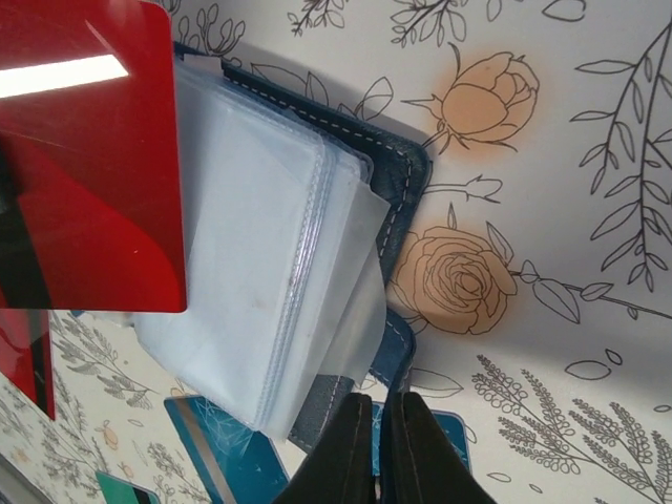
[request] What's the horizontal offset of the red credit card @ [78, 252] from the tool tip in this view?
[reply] left: 8.2 centimeters
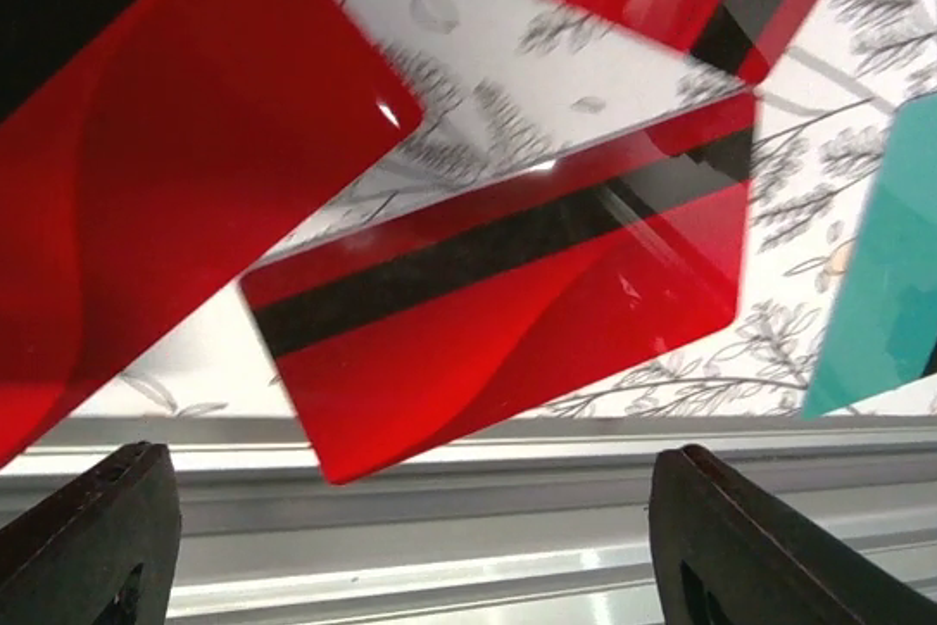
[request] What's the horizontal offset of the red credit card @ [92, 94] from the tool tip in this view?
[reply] left: 3.8 centimeters
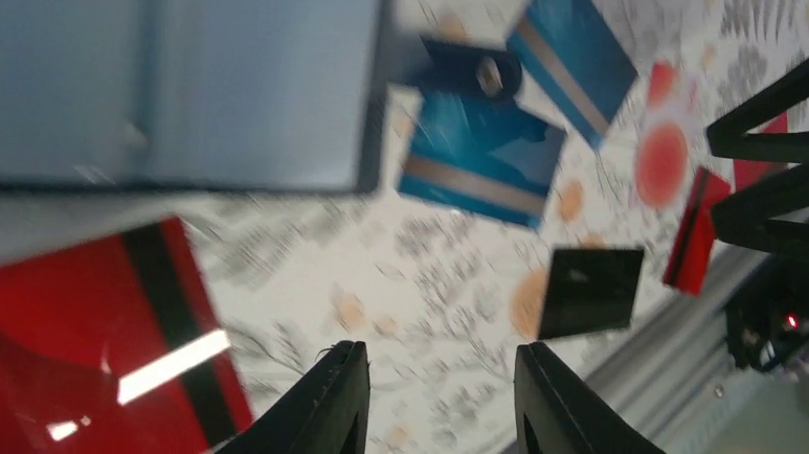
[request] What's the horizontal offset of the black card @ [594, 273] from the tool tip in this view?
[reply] right: 8.8 centimeters
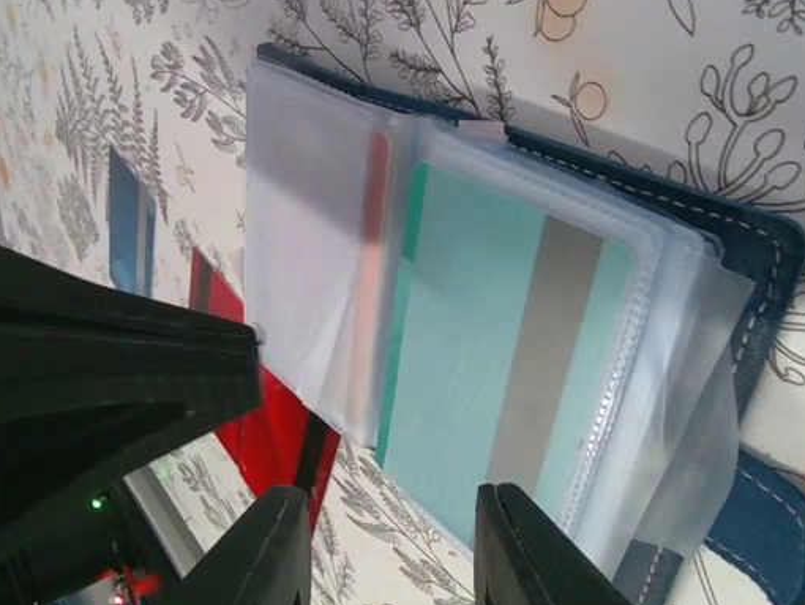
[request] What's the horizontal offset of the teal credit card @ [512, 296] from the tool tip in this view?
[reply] right: 2.1 centimeters
